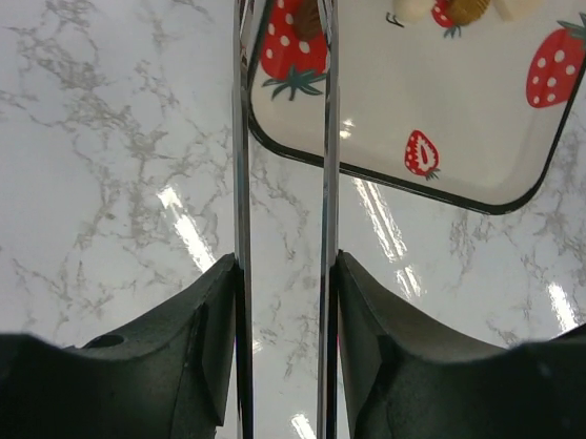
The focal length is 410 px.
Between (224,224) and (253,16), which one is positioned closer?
(253,16)

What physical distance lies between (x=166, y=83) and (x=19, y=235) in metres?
0.173

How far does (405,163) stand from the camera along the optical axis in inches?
13.77

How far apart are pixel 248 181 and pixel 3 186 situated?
19.4cm

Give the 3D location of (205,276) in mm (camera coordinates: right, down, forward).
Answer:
(-25, 16, 116)

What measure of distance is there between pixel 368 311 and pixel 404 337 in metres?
0.017

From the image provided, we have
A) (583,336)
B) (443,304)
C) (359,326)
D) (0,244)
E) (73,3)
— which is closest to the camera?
(359,326)

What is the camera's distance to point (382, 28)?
32.5 centimetres

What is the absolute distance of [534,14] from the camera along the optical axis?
33.5 centimetres

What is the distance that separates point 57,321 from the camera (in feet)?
1.147

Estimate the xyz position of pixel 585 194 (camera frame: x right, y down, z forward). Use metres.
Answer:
(0.271, -0.023, 0.379)

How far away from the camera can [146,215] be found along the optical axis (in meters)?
0.339

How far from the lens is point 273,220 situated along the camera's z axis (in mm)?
351

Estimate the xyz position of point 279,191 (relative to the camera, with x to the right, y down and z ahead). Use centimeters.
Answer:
(-1.2, -2.4, 34.7)

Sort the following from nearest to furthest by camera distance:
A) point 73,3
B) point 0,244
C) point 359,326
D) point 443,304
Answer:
point 359,326
point 73,3
point 0,244
point 443,304

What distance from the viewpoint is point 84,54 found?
0.307 meters

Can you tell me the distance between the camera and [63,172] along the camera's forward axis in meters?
0.324

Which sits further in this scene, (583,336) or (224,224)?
(583,336)

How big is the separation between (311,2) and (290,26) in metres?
0.023

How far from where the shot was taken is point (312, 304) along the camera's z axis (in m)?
0.372

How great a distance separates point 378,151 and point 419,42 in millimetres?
94

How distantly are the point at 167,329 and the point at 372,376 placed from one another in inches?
1.60

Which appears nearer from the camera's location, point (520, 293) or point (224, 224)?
point (224, 224)
